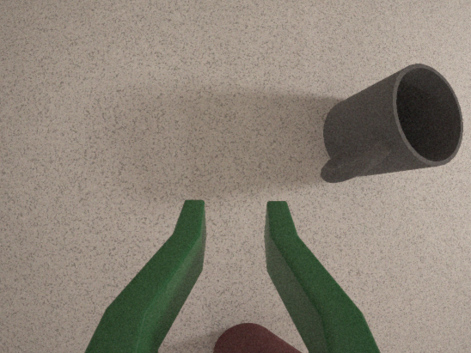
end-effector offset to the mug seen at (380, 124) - 9.3 cm right, 1.9 cm up, 7.0 cm forward.
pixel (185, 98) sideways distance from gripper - 4.0 cm left.
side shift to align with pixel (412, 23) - 19.9 cm right.
